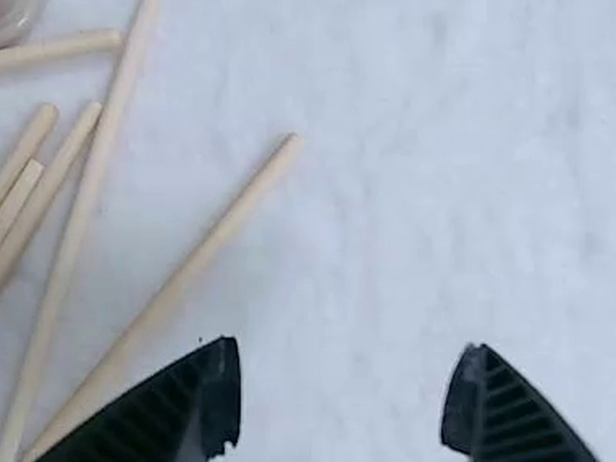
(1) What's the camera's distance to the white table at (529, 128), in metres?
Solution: I'd estimate 0.219 m.
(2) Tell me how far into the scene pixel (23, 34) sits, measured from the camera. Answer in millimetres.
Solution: Somewhere near 206 mm.
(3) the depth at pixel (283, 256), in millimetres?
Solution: Roughly 205 mm.
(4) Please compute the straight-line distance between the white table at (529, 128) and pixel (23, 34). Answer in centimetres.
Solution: roughly 14.7 cm
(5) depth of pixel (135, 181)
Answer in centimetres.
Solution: Its depth is about 20.5 cm.
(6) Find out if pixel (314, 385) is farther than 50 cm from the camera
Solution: No
